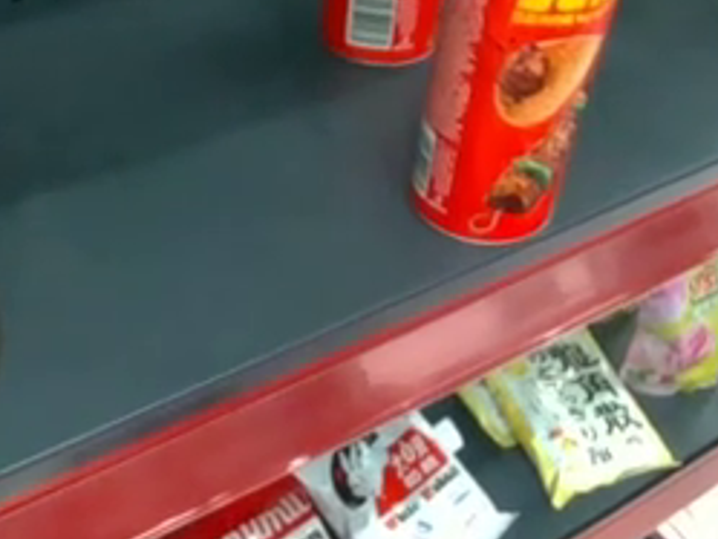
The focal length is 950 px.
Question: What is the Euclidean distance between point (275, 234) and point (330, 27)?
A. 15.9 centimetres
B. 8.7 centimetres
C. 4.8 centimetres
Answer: A. 15.9 centimetres

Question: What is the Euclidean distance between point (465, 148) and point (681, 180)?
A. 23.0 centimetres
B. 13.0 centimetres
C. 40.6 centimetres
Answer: B. 13.0 centimetres

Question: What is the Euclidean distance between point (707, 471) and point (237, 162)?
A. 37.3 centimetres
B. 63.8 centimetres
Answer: B. 63.8 centimetres

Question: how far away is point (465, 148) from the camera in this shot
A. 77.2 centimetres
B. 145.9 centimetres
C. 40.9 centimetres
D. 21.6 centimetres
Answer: C. 40.9 centimetres

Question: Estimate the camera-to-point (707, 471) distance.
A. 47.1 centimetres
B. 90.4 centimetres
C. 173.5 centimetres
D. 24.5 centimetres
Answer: B. 90.4 centimetres

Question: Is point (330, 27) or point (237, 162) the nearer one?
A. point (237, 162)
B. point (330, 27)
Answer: A. point (237, 162)

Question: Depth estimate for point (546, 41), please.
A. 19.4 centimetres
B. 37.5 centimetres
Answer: B. 37.5 centimetres

